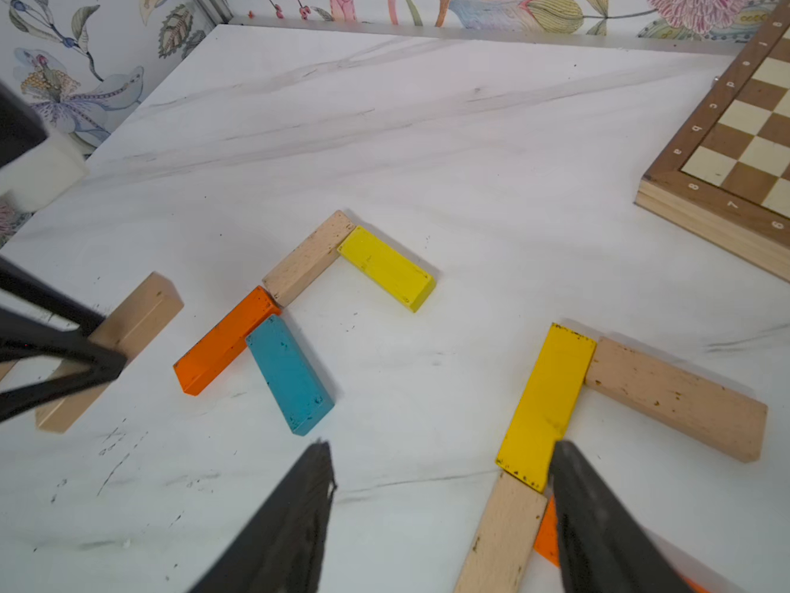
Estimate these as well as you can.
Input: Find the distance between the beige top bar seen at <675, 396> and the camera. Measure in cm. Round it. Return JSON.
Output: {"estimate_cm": 23}
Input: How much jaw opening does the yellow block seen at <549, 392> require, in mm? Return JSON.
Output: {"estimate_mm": 30}
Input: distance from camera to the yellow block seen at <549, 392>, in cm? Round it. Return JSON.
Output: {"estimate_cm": 25}
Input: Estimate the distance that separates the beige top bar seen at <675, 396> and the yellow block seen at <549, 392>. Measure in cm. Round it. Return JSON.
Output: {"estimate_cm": 7}
